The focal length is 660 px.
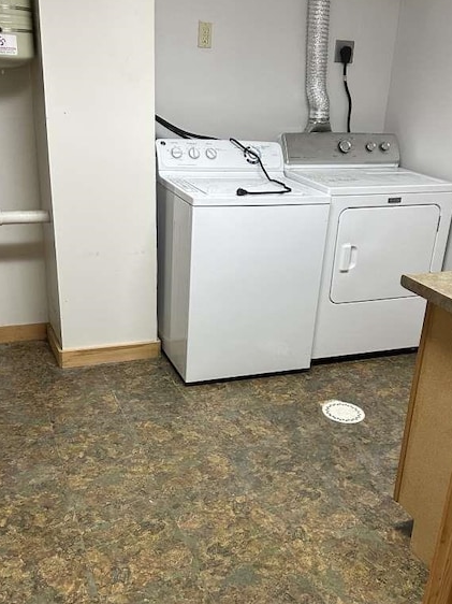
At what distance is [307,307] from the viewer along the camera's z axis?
3.12 meters

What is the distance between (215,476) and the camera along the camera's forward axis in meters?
2.35

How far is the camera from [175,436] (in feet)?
8.51

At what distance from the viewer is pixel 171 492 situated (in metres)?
2.25

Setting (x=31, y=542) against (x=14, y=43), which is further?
(x=14, y=43)

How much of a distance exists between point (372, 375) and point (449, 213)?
91 centimetres

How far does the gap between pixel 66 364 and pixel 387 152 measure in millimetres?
2104

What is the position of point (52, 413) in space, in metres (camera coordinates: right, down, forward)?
(-0.72, 0.46, 2.72)

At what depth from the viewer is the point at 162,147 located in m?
3.17

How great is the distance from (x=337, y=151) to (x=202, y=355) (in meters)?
1.41

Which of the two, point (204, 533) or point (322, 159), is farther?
point (322, 159)

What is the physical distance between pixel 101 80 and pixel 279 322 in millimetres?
1309

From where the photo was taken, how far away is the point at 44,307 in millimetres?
3422

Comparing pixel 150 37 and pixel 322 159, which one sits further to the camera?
pixel 322 159

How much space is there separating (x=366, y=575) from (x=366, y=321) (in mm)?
1606

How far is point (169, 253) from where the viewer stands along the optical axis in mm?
3120

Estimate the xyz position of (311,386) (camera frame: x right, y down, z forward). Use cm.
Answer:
(41, 40, 309)

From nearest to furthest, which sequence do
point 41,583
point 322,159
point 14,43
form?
1. point 41,583
2. point 14,43
3. point 322,159

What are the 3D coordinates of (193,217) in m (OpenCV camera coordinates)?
(-0.13, -0.35, 2.76)

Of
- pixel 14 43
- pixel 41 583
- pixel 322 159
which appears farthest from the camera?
pixel 322 159

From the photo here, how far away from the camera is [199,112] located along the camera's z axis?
3.44 metres

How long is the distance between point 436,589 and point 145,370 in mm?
2026

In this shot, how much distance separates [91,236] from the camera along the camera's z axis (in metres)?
3.00
